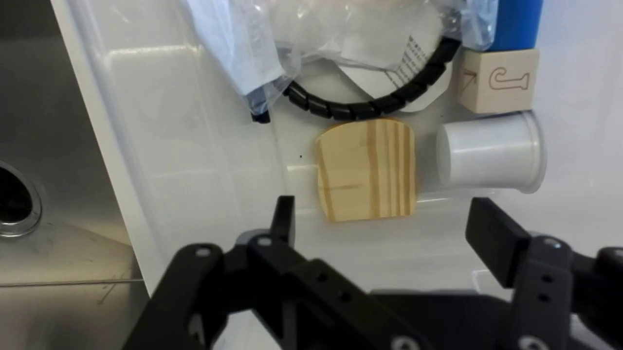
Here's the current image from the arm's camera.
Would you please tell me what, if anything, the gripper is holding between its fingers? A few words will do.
Nothing, it is empty
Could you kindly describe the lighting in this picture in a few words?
Fairly bright, with some reflections
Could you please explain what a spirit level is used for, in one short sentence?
A spirit level is used to check whether a surface is perfectly horizontal or vertical.
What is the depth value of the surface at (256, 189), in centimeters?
25
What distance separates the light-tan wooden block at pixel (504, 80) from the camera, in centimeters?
19
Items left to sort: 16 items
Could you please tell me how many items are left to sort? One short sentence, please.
There are 16 items left to sort.
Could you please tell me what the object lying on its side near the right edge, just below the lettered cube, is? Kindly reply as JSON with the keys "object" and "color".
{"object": "cup", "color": "white"}
